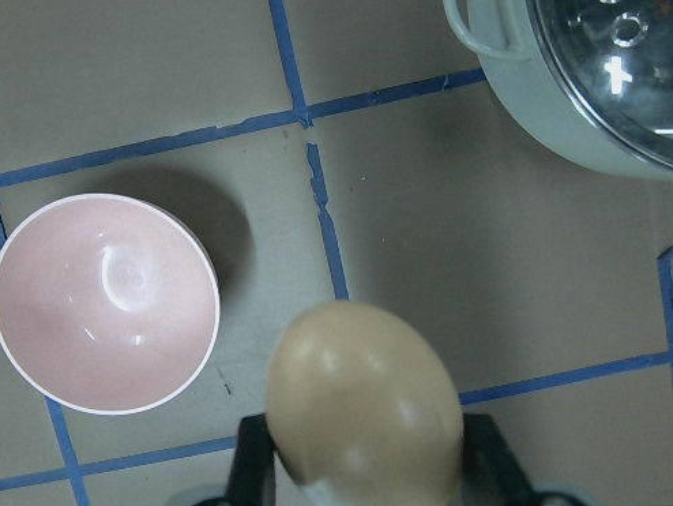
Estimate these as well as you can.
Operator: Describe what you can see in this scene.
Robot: The camera looks down on a greyish surface marked with lines of blue tape, with an empty bowl on the left and part of a lidded pot in the top right corner. In the foreground, a smooth, rounded tan object is blurry and close to the camera, between the dark fingers of a gripper.
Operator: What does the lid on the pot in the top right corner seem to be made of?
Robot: Clear glass with a metal rim
Operator: Could you work out the distance between the surface at 267,299 and the spot @ 364,418? Measure in cm.
Robot: 33.4
Operator: What's the camera depth reading for the spot @ 364,418? Measure in cm.
Robot: 14.8
Operator: What depth does the camera see the surface at 348,482 at? Measure in cm.
Robot: 14.7
Operator: Find the distance between the surface at 531,439 and the camera. Measure in cm.
Robot: 50.4
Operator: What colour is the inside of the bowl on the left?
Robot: The inside of the bowl is pale pink.
